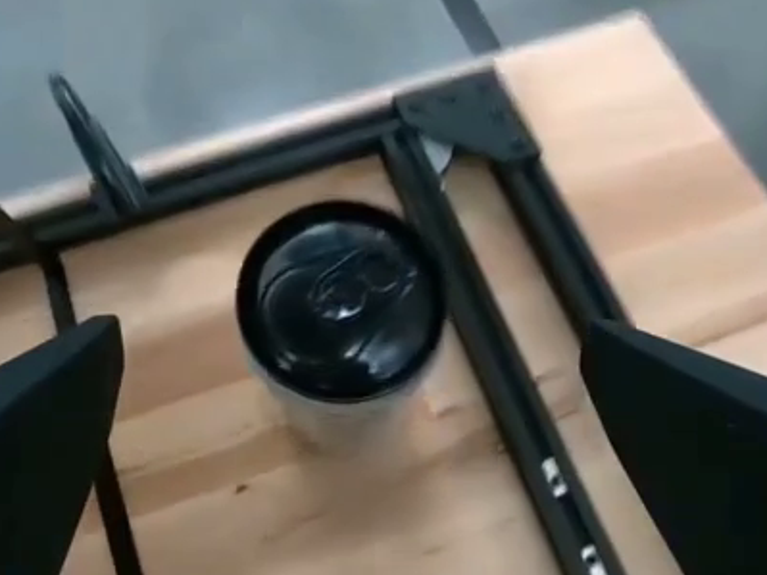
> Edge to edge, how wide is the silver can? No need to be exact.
Approximately 5 cm.
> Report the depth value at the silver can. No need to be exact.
Its depth is about 16 cm.
